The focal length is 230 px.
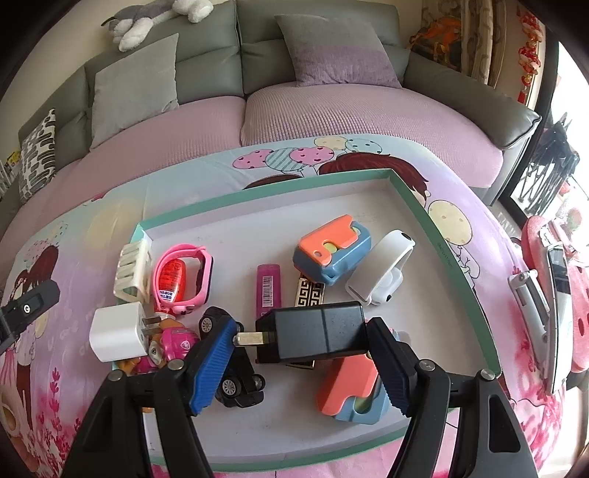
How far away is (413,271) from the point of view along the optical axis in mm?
182

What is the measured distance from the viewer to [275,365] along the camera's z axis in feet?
0.489

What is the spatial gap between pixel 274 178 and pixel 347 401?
245 millimetres

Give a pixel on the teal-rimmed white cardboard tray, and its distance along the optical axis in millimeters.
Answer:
(412,199), 200 millimeters

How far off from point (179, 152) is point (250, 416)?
45.7cm

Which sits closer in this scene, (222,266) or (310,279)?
(310,279)

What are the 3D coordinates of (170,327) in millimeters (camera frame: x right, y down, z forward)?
(-89, 47, 134)

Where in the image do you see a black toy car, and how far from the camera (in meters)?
(236, 382), 0.115 meters

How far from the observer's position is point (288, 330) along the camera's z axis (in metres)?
0.102

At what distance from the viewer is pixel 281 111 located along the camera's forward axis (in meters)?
0.433

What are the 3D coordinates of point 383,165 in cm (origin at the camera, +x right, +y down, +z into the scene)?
(11.4, -12.7, 27.2)

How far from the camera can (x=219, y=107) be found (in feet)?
1.767

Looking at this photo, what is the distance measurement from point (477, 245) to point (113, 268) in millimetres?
416

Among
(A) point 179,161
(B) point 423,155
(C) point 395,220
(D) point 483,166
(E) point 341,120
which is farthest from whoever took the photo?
(D) point 483,166

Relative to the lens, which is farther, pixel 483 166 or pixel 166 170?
pixel 483 166

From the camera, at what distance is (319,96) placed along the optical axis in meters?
0.481

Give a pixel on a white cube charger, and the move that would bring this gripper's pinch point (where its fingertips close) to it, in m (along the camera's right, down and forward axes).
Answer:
(116, 331), offset (-0.123, 0.011, -0.020)

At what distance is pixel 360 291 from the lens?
15.5 cm

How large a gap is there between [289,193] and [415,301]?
15.7 centimetres

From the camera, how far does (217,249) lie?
0.683 ft

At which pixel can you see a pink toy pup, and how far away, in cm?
(173, 342), 12.5 cm

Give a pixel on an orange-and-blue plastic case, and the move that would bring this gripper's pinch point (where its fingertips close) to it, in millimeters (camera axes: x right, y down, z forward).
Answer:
(350, 386), offset (31, 42, -8)
